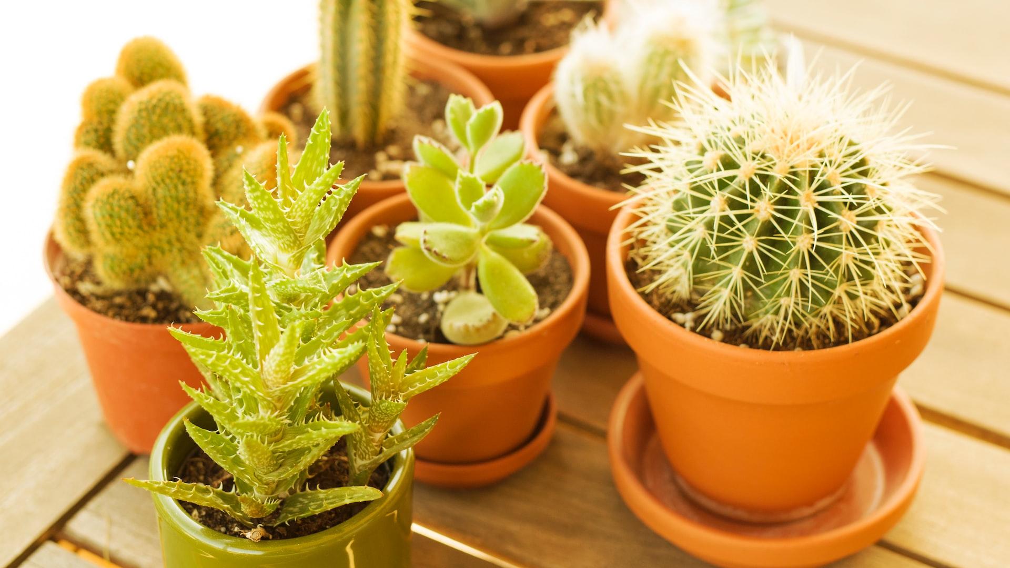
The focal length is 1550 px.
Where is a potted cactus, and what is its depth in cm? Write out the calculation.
Position in the image: (773, 286)
Edge pixels: (753, 516), (793, 56)
Size in pixels = √((793 - 753)² + (516 - 56)²) = 462 px
True size ≈ 13.3 cm
Depth = focal length × true size / size in pixels = 1550 × 13.3 / 462 = 44.6 cm
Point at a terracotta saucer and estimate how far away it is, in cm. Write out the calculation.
Position in the image: (768, 541)
Edge pixels: (616, 483), (910, 501)
Size in pixels = √((910 - 616)² + (501 - 483)²) = 295 px
True size ≈ 9.1 cm
Depth = focal length × true size / size in pixels = 1550 × 9.1 / 295 = 47.8 cm
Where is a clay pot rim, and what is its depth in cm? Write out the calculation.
Position in the image: (760, 353)
Edge pixels: (612, 292), (918, 320)
Size in pixels = √((918 - 612)² + (320 - 292)²) = 307 px
True size ≈ 8.8 cm
Depth = focal length × true size / size in pixels = 1550 × 8.8 / 307 = 44.4 cm
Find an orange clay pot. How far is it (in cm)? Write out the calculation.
Position in the image: (765, 401)
Edge pixels: (646, 386), (880, 413)
Size in pixels = √((880 - 646)² + (413 - 386)²) = 236 px
True size ≈ 6.9 cm
Depth = focal length × true size / size in pixels = 1550 × 6.9 / 236 = 45.3 cm
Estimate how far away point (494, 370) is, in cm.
46.5
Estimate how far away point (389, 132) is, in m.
0.601
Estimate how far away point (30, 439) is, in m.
0.495
